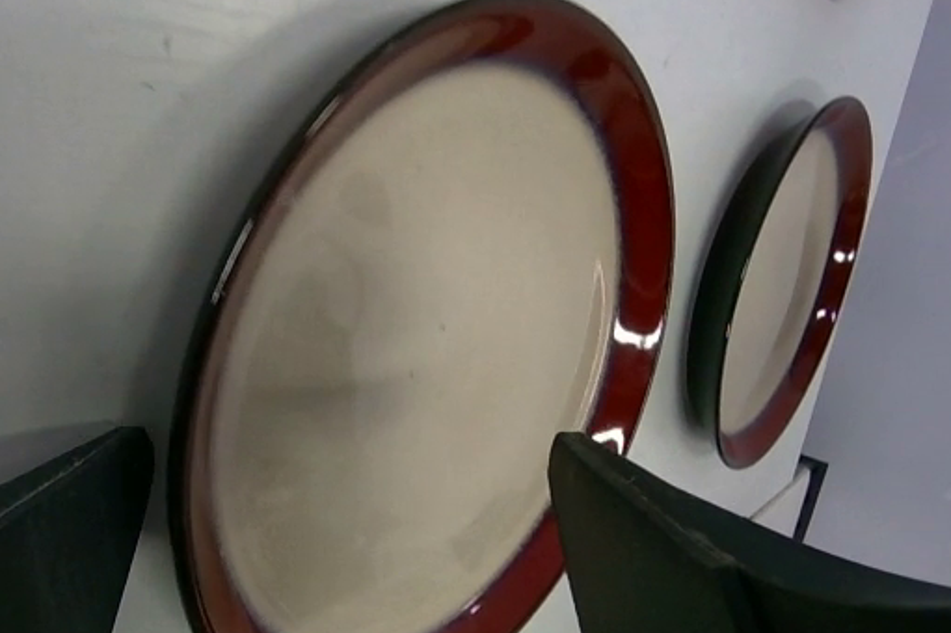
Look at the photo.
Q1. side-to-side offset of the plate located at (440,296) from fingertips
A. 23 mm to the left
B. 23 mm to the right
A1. B

